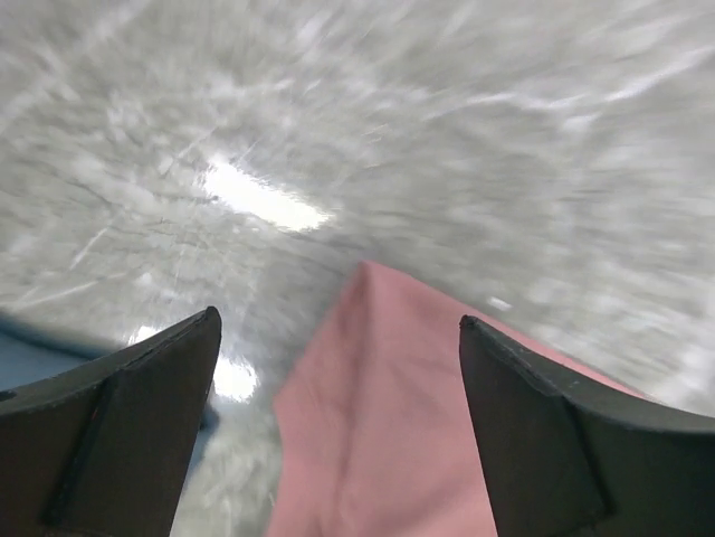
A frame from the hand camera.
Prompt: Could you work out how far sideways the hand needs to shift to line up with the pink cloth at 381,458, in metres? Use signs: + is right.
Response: 0.021

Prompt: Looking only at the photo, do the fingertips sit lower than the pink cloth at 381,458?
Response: no

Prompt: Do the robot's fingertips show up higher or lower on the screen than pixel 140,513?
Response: higher

